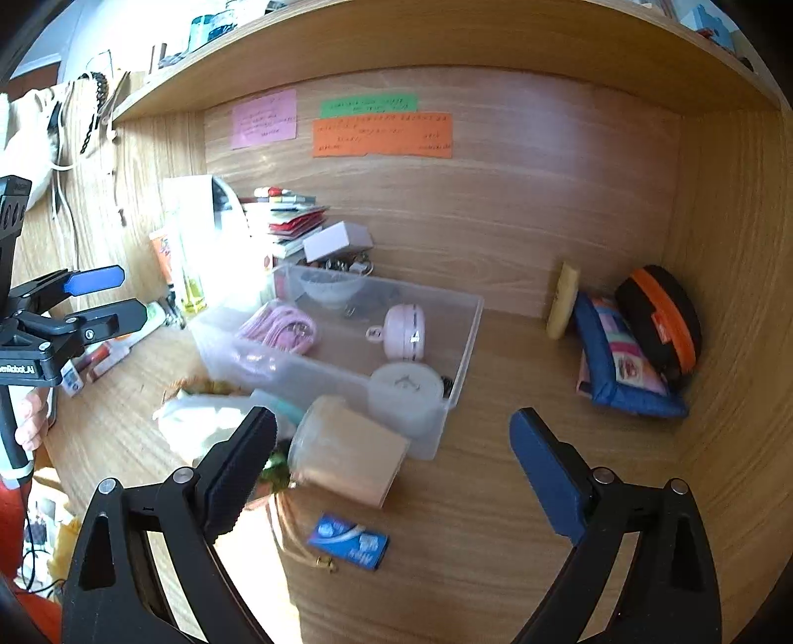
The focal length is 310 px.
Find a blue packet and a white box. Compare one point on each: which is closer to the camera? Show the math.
Blue packet: at (345, 540), depth: about 16.6 cm
White box: at (342, 238), depth: about 38.3 cm
Compare the depths: 16.6 < 38.3
Closer to the camera: blue packet
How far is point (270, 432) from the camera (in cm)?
10.0
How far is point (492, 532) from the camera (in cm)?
17.3
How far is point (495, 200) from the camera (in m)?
0.360
